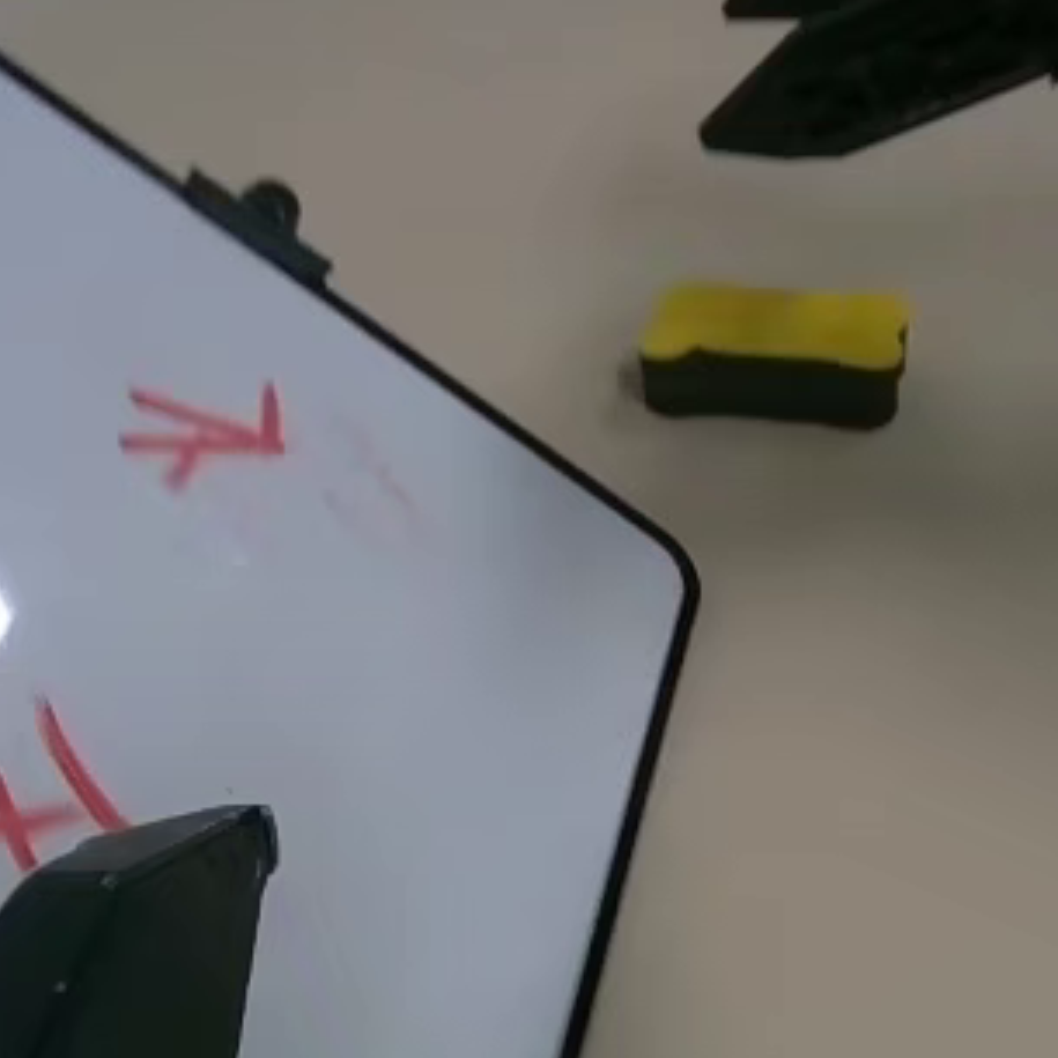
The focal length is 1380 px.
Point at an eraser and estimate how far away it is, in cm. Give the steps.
Pixel: (771, 355)
Opposite edges: (639, 348), (902, 362)
Size in the image = sqrt((902 - 639)^2 + (362 - 348)^2) = 263 px
Actual size ≈ 6.5 cm
Distance from the camera = focal length * actual size / size in the image = 1380 * 6.5 / 263 = 34.1 cm
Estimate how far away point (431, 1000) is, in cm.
21.5
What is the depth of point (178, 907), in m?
0.083
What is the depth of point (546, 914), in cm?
23.5
